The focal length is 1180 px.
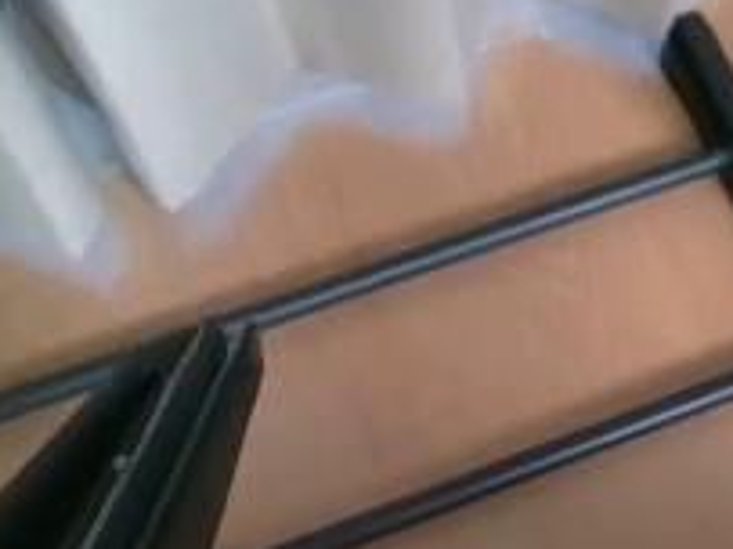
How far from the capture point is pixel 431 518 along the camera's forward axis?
0.767 meters

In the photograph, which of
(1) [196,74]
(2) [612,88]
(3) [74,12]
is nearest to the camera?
(3) [74,12]

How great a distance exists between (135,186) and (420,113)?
21.4cm

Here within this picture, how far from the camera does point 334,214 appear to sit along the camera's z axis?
898 mm

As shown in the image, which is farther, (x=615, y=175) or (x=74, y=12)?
(x=615, y=175)

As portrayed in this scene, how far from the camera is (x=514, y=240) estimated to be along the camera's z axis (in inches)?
33.59

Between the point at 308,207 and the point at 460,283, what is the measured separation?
0.420ft

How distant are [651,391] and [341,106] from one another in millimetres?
326

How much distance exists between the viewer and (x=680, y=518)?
0.760m

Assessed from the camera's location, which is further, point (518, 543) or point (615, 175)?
point (615, 175)

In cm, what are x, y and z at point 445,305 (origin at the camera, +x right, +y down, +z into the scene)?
(5.8, 2.3, 85.1)

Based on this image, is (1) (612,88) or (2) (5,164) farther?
(1) (612,88)

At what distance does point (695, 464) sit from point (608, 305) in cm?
13.2

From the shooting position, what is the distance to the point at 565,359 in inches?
32.30

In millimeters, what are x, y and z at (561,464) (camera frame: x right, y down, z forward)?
(129, 126, 770)

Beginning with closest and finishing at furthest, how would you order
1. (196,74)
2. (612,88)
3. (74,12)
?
(74,12) < (196,74) < (612,88)

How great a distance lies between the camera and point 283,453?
81.2 centimetres

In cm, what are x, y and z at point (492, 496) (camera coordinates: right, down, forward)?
(8.4, 14.9, 78.1)

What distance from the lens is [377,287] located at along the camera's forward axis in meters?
0.847

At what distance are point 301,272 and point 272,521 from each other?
0.610 ft

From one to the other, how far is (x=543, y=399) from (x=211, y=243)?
0.876 feet

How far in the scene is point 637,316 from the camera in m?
0.830

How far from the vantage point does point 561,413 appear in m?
0.804
